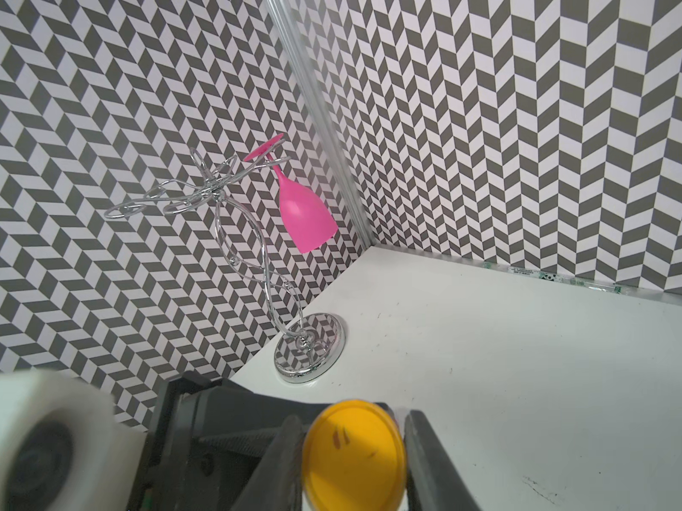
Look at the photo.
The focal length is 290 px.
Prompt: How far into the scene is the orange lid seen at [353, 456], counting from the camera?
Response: Approx. 83 millimetres

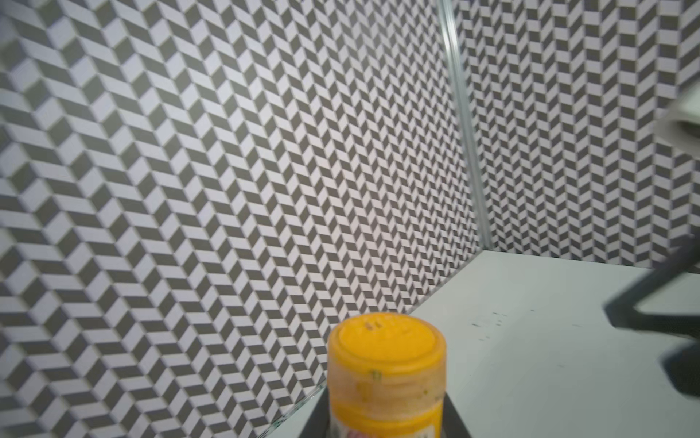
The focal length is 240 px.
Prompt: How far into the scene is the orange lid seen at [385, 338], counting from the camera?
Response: Approx. 64 millimetres

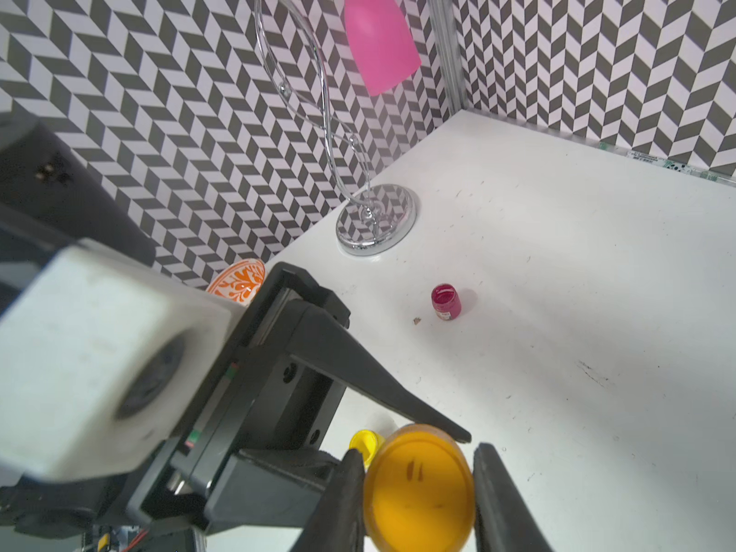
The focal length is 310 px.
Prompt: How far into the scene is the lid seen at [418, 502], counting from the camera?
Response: Approx. 87 millimetres

